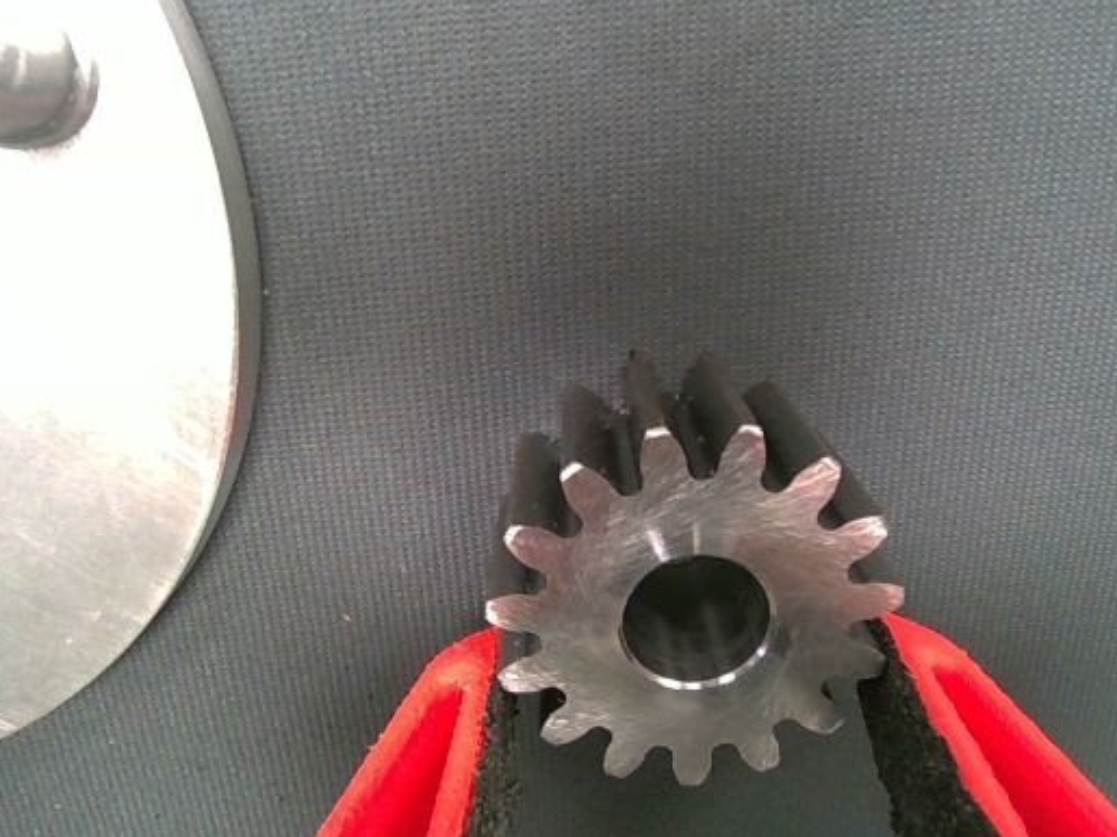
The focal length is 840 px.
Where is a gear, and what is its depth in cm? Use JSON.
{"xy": [692, 603], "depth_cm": 9.4}
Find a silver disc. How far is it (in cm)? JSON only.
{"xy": [85, 295], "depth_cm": 8.4}
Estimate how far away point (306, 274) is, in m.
0.09
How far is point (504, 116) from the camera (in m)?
0.09
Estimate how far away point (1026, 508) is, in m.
0.11
